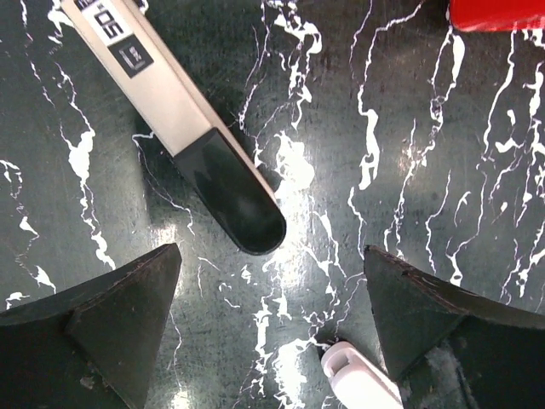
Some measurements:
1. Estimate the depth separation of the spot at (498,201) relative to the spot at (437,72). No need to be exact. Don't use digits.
thirty-eight millimetres
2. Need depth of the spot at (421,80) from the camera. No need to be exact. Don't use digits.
two hundred sixteen millimetres
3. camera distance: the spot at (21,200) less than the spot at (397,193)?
yes
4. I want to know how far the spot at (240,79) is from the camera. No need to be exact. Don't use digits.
one hundred ninety-four millimetres
